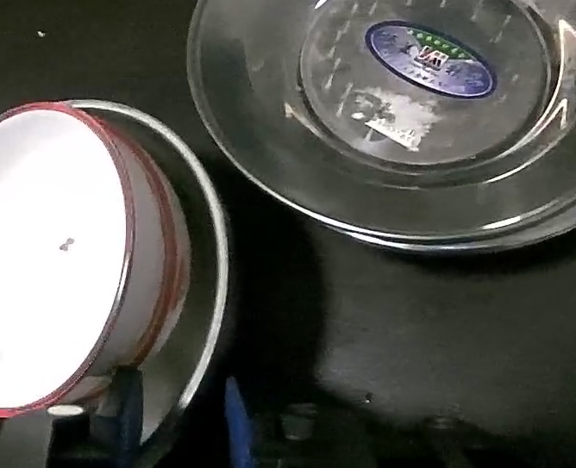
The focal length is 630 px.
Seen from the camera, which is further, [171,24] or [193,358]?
[171,24]

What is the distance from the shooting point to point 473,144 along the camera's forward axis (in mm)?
209

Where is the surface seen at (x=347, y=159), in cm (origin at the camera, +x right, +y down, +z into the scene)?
(2.0, -2.4, 21.2)

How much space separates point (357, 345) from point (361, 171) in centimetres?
5.8

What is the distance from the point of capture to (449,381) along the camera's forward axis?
0.667 ft

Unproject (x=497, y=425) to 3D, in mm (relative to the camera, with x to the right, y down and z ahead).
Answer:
(69, 60, 195)

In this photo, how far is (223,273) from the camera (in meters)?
0.159

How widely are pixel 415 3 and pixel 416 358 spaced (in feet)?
0.459

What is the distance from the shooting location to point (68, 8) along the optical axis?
314mm

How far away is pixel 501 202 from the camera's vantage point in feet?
0.614

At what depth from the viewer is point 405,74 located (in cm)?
23.5

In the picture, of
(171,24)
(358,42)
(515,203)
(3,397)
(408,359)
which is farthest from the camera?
(171,24)

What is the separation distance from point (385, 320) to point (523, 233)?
0.059 meters

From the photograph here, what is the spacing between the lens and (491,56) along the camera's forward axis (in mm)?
230

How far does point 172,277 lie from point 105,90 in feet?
0.512

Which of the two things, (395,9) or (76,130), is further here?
(395,9)

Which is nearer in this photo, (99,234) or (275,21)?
(99,234)

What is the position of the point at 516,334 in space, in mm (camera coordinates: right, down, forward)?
(76, 33, 203)

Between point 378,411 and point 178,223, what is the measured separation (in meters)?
0.094

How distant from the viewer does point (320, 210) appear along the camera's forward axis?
7.47 inches

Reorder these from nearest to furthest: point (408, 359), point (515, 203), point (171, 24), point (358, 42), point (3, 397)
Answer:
point (3, 397) < point (515, 203) < point (408, 359) < point (358, 42) < point (171, 24)

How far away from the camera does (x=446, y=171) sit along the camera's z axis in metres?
0.204

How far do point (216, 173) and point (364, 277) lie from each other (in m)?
0.072
